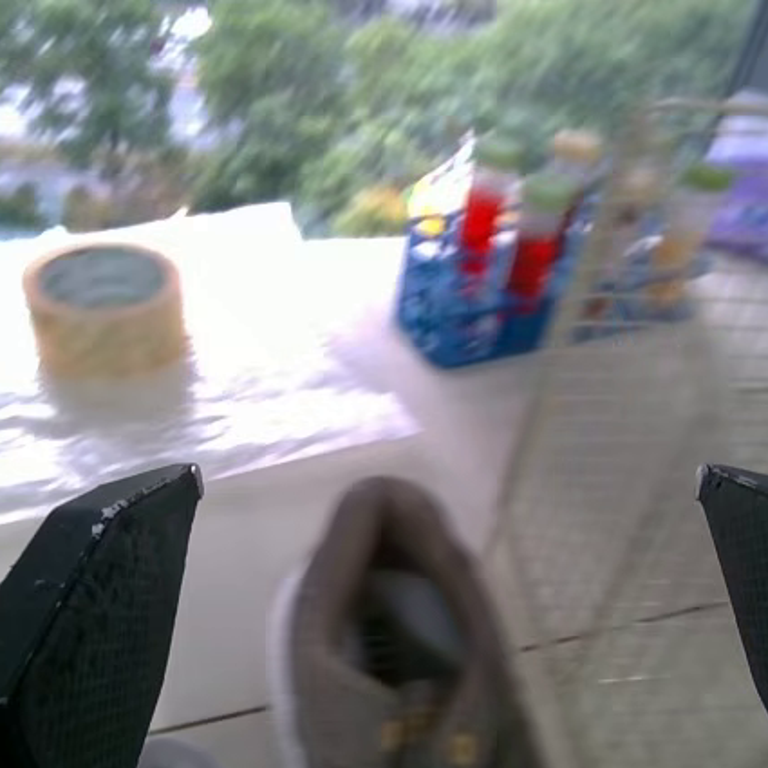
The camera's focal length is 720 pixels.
narrower than 20 cm, the tape roll? (yes/no)
yes

Report the depth value at the tape roll. Use cm. Just the number.
41.8

